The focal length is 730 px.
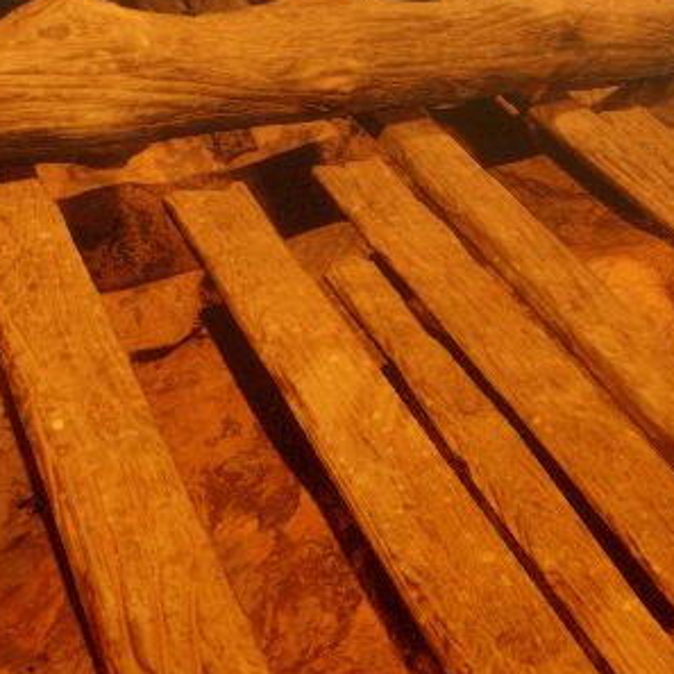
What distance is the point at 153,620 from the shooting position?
1333 millimetres

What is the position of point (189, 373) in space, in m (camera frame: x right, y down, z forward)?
(-0.49, 0.13, 2.63)

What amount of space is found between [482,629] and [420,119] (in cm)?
193

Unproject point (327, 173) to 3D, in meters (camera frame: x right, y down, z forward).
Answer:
(-0.01, -0.53, 2.43)

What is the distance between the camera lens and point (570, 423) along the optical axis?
1.73 m

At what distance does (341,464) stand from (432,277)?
71cm

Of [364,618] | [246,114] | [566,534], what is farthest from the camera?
[246,114]

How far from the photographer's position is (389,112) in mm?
2725

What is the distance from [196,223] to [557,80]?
1.62 meters

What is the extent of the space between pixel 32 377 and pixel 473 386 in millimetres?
1008

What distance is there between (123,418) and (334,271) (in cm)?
73

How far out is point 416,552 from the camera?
1463 millimetres

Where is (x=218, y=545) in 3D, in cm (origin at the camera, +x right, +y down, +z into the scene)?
(-33, 61, 216)

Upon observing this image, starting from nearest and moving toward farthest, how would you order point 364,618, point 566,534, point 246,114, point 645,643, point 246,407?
point 645,643 < point 566,534 < point 364,618 < point 246,114 < point 246,407

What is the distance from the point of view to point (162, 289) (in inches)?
111

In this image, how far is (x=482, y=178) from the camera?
2467mm

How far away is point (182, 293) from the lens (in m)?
2.81

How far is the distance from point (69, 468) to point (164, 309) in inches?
49.6

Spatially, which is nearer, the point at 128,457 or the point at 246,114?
the point at 128,457

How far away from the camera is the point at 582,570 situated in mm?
1454

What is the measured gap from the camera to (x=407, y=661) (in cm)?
181

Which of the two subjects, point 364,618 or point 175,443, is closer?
point 364,618

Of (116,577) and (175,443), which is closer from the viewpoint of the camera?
(116,577)
